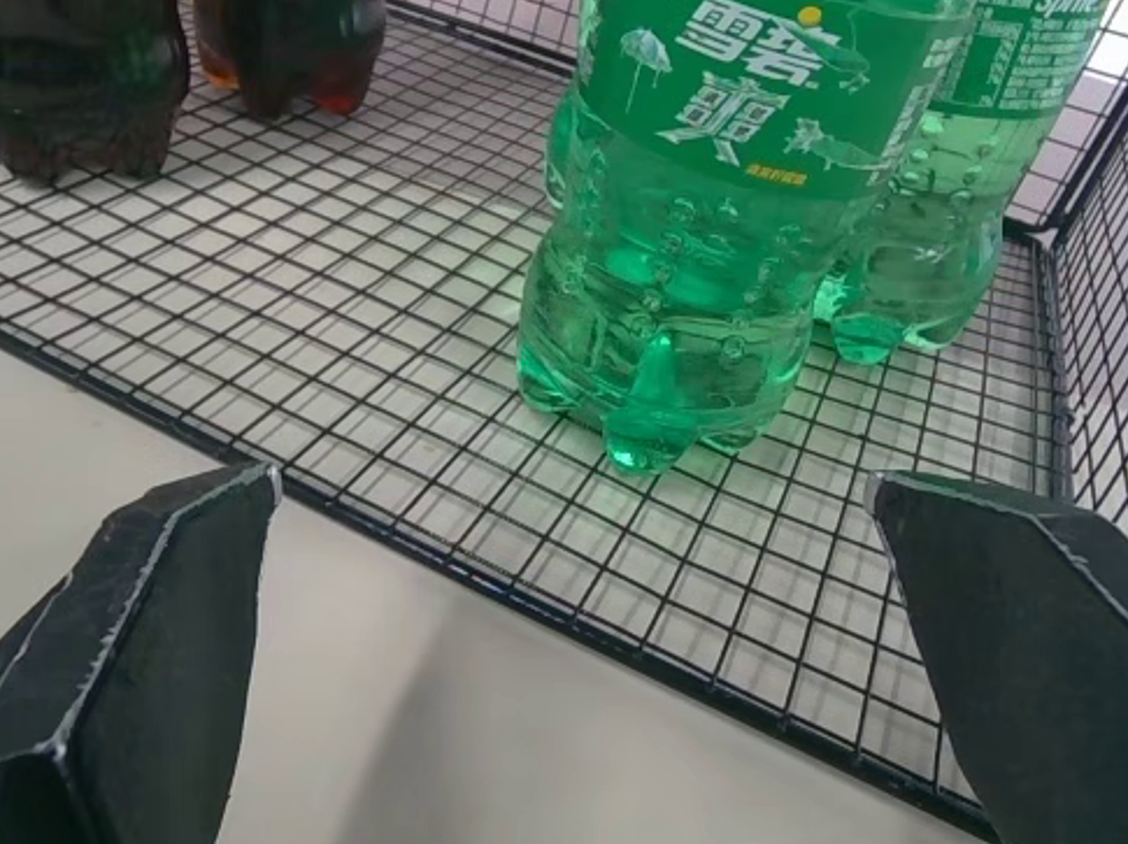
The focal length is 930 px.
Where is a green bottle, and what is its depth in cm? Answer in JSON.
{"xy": [759, 117], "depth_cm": 15.0}
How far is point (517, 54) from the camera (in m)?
0.411
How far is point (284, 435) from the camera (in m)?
0.195
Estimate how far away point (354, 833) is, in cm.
13.3
